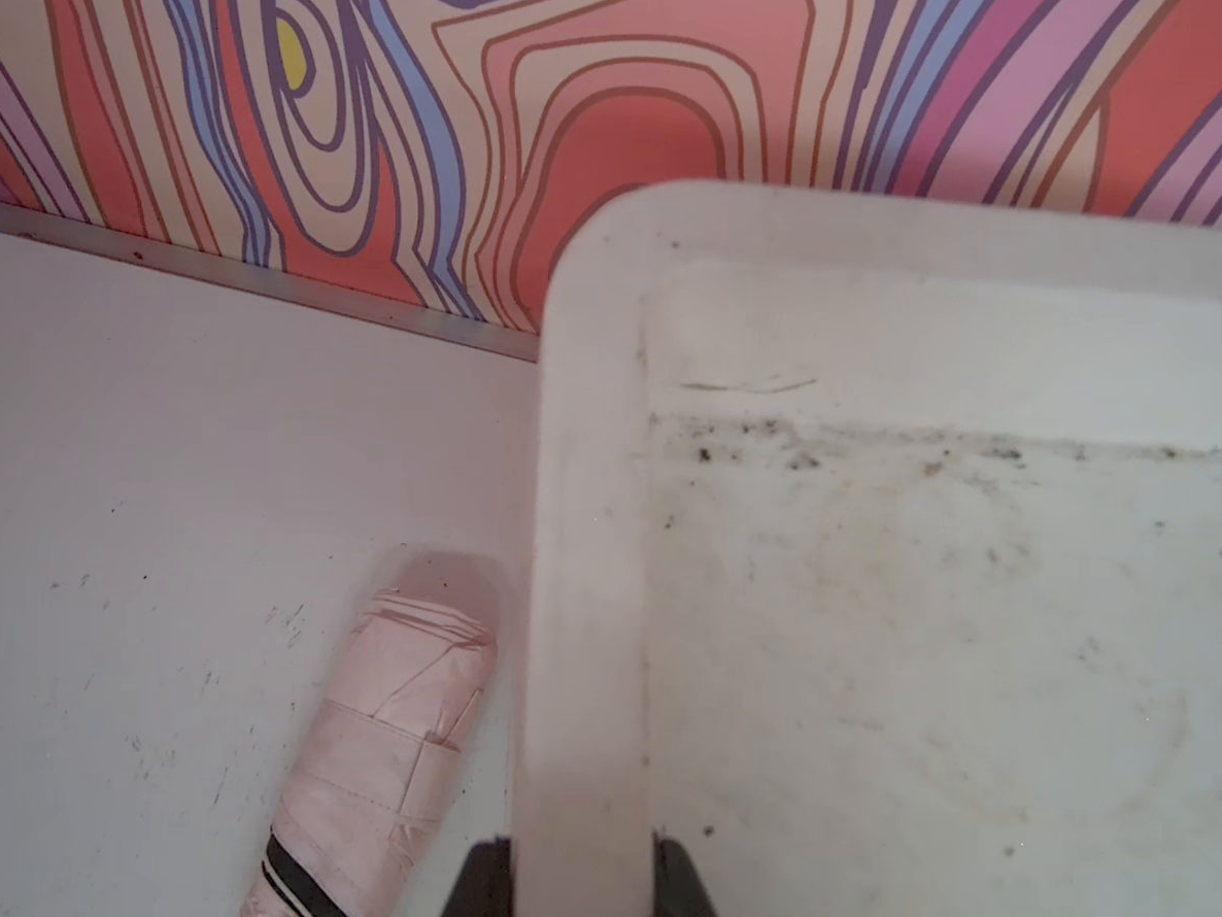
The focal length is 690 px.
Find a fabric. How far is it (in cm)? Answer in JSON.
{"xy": [369, 787], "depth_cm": 28.3}
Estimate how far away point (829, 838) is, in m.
0.104
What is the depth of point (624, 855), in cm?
7.8
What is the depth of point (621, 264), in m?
0.108
